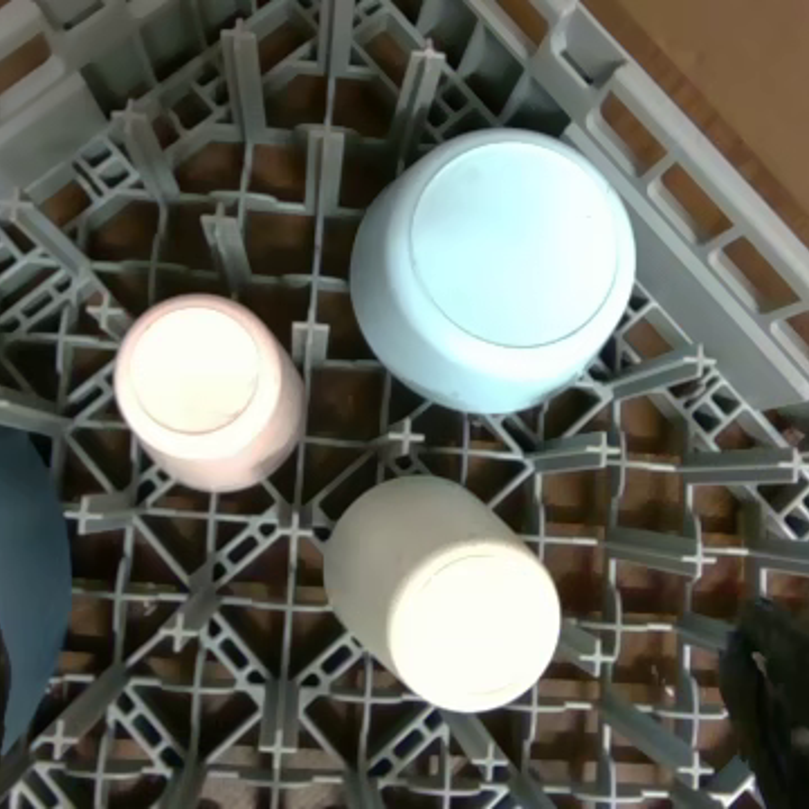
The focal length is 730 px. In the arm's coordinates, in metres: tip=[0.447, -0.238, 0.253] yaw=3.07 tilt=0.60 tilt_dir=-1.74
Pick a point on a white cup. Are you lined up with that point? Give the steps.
White cup: pixel (437, 583)
Going straight down, the gripper lands at: (321, 568)
Error right in the picture: about 0.034 m
Error up in the picture: about 0.000 m
Picture right, in the arm's axes = (cos(yaw), sin(yaw)) = (cos(3.07), sin(3.07)) = (-0.997, 0.072)
Picture up, in the arm's axes = (-sin(yaw), cos(yaw)) = (-0.072, -0.997)
Move = error right * picture right + error up * picture up = 0.034 * (-0.997, 0.072) + 0.000 * (-0.072, -0.997) = (-0.034, 0.002) m
Target = tip + move = (0.447, -0.238) + (-0.034, 0.002) = (0.413, -0.236) m
Length of the move = sqrt((-0.034)^2 + 0.002^2) = 0.034 m
Lined up (within 0.02 m)? 0.034 >= 0.02, so no
